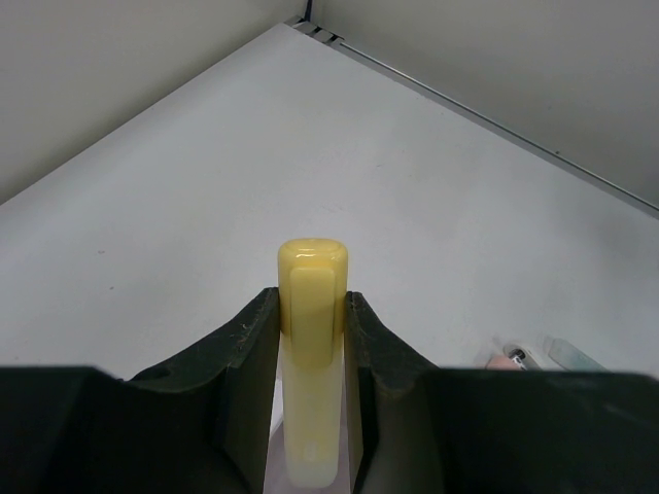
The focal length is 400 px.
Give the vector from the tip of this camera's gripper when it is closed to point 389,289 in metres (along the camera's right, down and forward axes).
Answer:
(0.064, 0.017, 0.220)

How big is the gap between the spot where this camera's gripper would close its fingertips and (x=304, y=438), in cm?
6.0

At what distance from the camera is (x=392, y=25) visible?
628 millimetres

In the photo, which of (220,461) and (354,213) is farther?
(354,213)

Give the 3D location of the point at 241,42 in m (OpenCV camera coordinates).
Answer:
(-0.112, -0.281, 0.533)

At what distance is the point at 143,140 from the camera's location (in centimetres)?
39.3

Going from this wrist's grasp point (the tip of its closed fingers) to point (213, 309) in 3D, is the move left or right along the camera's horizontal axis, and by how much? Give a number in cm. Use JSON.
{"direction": "left", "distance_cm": 8.3}

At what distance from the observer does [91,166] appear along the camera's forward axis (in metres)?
0.361

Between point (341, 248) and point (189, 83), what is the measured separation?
408 mm

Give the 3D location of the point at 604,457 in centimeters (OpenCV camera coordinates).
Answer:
(2.1, 1.5, 3.0)

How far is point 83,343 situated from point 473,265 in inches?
13.83

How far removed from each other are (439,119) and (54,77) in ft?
1.424

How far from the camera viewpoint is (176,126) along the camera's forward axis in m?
0.414

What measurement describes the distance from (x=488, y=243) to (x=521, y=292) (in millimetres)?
62

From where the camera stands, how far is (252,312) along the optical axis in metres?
0.117

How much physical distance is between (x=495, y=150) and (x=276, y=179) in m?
0.311

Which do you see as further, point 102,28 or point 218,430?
point 102,28

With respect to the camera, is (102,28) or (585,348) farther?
(585,348)

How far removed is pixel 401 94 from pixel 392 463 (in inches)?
22.25

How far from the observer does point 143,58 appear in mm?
389

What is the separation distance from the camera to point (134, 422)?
0.044 m

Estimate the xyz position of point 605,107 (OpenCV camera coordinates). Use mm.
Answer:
(412, -214, 585)

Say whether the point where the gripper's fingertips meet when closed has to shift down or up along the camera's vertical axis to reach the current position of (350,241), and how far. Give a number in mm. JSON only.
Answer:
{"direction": "up", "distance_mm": 28}

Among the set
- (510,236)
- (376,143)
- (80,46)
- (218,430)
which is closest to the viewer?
(218,430)

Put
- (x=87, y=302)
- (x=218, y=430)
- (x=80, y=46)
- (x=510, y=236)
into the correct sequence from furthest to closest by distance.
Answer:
(x=510, y=236), (x=80, y=46), (x=87, y=302), (x=218, y=430)

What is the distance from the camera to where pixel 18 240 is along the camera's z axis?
0.308 m

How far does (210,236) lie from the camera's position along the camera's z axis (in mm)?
354
